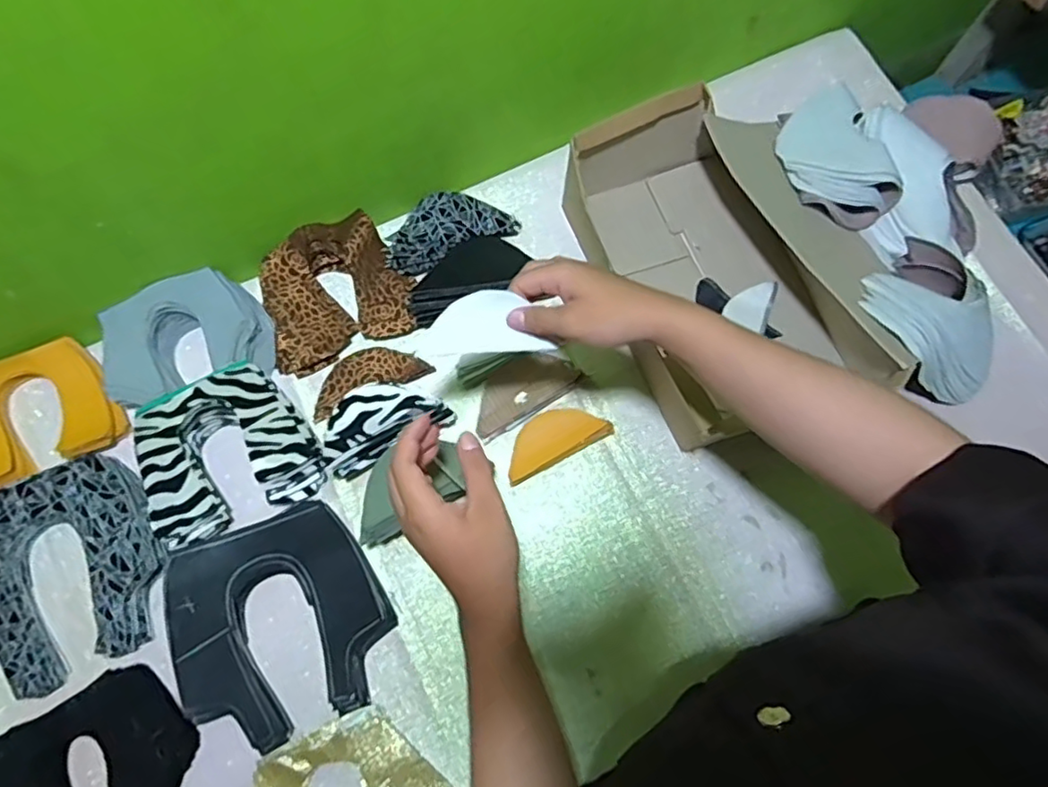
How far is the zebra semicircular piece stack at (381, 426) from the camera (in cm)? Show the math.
Edges: (331, 471), (448, 407)
Real span ≈ 12.7 cm
Apparent span = √((448 - 331)² + (471 - 407)²) = 133 px
Focal length ≈ 620 px
Depth = focal length · real span / apparent span = 620 · 12.7 / 133 = 59.2 cm
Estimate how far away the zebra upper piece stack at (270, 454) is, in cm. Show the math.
Edges: (148, 513), (320, 444)
Real span ≈ 18.1 cm
Apparent span = √((320 - 148)² + (513 - 444)²) = 185 px
Depth = focal length · real span / apparent span = 620 · 18.1 / 185 = 60.7 cm
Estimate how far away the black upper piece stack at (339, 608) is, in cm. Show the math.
Edges: (177, 688), (393, 606)
Real span ≈ 20.8 cm
Apparent span = √((393 - 177)² + (688 - 606)²) = 231 px
Depth = focal length · real span / apparent span = 620 · 20.8 / 231 = 55.8 cm
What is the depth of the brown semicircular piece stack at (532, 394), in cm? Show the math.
Edges: (475, 432), (574, 365)
Real span ≈ 12.2 cm
Apparent span = √((574 - 475)² + (432 - 365)²) = 120 px
Depth = focal length · real span / apparent span = 620 · 12.2 / 120 = 63.0 cm
